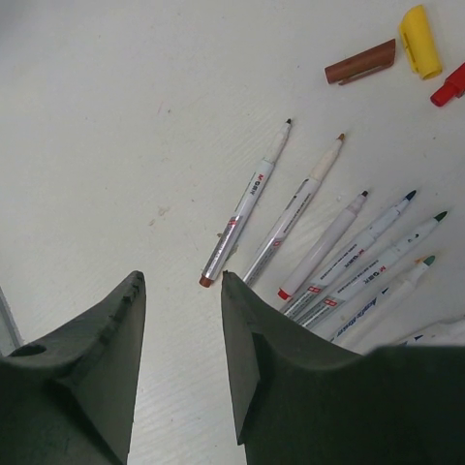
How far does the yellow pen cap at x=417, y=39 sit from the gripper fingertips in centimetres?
My estimate: 20.2 cm.
